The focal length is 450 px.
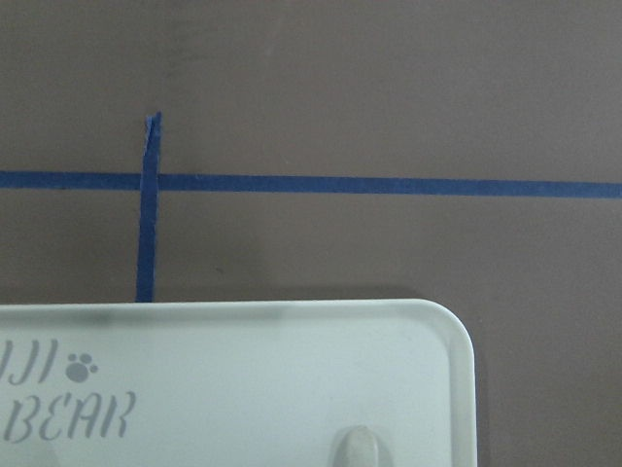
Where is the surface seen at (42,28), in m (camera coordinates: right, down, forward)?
(-0.155, -0.120, 0.259)

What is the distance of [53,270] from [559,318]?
0.958 feet

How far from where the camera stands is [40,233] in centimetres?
24.9

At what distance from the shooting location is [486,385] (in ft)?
0.862

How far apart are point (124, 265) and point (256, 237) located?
74 mm

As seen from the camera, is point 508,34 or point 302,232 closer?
point 302,232

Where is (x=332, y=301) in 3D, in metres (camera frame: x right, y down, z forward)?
(0.012, 0.036, 0.252)

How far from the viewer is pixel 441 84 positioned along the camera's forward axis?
0.277 metres

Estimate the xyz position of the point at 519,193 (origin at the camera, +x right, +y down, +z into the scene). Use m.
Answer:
(0.126, -0.026, 0.275)

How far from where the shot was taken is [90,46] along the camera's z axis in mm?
260

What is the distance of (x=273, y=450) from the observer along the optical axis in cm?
24.8

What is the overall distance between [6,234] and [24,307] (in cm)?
4.2

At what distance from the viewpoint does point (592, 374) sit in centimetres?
26.9

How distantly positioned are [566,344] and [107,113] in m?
0.301

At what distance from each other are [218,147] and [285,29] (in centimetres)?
8.3

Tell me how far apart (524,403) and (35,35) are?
1.163 ft

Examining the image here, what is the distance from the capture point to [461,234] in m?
0.269

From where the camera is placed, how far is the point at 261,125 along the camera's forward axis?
265 mm

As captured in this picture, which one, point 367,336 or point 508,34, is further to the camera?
point 508,34

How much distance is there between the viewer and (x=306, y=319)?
0.837ft
